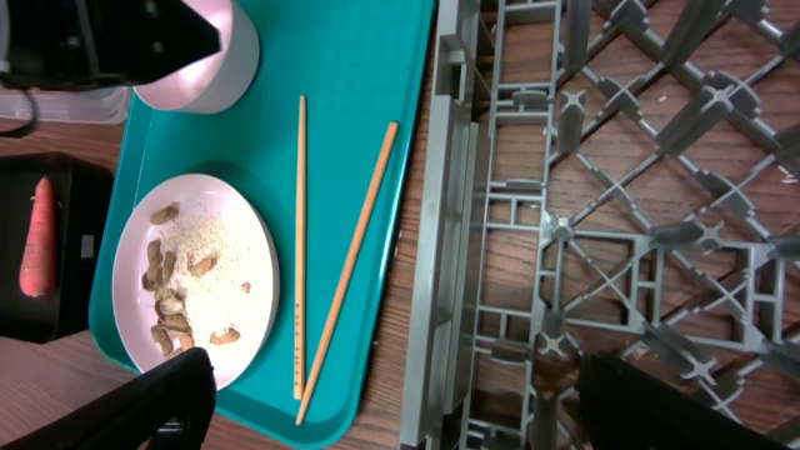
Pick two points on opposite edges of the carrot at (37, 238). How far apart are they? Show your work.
Physical size: about 12.4 cm
Edge pixels: (37, 183), (37, 295)
Size in pixels = 295 - 183 = 112 px
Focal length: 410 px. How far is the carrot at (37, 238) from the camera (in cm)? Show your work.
Distance from the camera = focal length * physical size / size in pixels = 410 * 12.4 / 112 = 45.4 cm
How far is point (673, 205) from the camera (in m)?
0.23
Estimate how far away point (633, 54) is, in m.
0.25
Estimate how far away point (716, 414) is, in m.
0.06
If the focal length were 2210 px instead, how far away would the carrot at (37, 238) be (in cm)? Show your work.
Distance from the camera = focal length * physical size / size in pixels = 2210 * 12.4 / 112 = 244.7 cm
